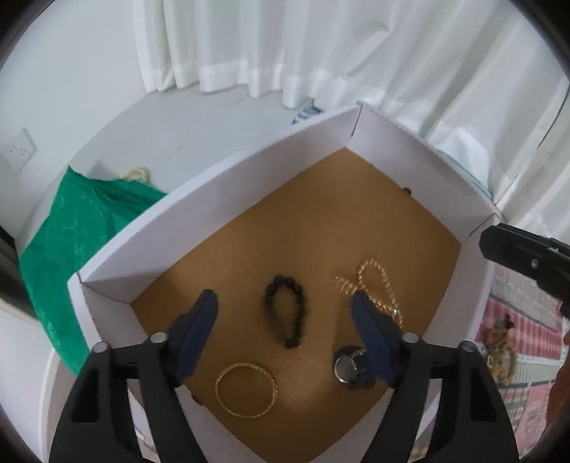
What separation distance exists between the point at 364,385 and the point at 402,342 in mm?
136

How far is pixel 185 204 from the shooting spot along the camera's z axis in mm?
197

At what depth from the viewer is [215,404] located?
177mm

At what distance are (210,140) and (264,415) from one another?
1.509 feet

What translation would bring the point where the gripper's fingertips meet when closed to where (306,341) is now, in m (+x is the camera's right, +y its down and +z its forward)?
(0.026, 0.081, 0.090)

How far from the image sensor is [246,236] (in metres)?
0.277

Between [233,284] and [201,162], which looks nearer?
[233,284]

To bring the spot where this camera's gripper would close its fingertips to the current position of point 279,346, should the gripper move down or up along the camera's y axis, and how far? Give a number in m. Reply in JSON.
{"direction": "down", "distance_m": 0.084}

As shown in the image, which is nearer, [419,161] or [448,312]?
[448,312]

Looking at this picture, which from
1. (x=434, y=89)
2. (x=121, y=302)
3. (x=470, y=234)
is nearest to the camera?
(x=121, y=302)

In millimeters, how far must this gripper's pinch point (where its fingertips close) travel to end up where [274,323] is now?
116

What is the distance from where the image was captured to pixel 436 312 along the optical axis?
240 mm

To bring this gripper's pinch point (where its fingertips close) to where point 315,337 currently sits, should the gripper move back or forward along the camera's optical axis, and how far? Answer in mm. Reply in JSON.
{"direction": "forward", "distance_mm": 93}

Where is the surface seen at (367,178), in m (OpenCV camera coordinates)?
(0.144, -0.099, 0.349)

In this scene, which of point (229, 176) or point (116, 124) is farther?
point (116, 124)

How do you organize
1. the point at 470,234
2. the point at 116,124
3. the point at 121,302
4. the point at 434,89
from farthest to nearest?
the point at 116,124, the point at 434,89, the point at 470,234, the point at 121,302

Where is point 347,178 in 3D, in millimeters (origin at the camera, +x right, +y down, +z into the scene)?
(105, -94, 343)

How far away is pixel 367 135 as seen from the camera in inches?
13.39

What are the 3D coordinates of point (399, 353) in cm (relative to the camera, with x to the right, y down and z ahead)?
(4.1, 4.1, 6.1)

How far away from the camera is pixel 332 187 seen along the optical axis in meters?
0.330

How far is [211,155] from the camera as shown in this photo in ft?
1.223

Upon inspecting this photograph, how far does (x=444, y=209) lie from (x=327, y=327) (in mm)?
280

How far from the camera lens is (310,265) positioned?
26.5cm

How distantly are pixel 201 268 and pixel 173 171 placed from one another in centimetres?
21.0

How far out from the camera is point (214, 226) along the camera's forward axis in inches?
10.44

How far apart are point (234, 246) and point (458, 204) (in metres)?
0.353

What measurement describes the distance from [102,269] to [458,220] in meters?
0.491
